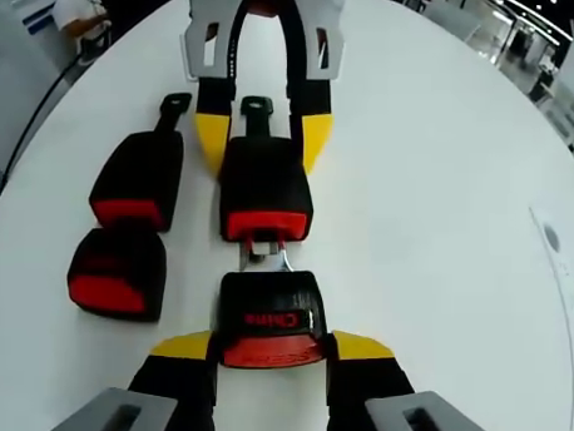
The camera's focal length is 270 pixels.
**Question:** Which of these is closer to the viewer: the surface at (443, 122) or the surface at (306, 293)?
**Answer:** The surface at (306, 293)

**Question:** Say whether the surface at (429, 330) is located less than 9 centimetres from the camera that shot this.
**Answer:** No

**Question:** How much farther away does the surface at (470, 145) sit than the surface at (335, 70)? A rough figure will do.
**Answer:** About 12 centimetres

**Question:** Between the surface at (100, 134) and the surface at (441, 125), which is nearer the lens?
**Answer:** The surface at (100, 134)

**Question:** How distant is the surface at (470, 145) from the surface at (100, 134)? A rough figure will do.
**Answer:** About 41 centimetres

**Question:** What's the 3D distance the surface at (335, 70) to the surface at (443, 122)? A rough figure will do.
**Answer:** About 22 centimetres

